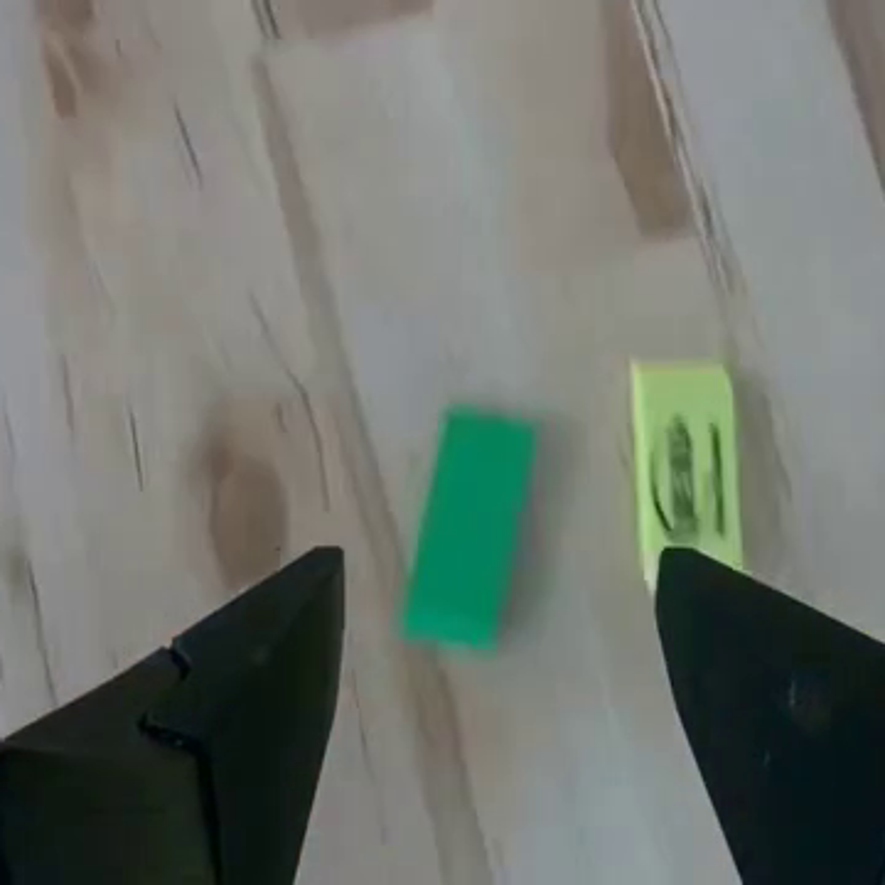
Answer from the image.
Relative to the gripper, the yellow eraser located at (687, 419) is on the right.
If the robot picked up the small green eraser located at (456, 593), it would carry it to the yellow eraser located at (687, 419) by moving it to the right in the frame.
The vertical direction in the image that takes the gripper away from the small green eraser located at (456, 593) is up.
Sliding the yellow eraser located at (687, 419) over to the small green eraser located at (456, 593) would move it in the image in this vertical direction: down.
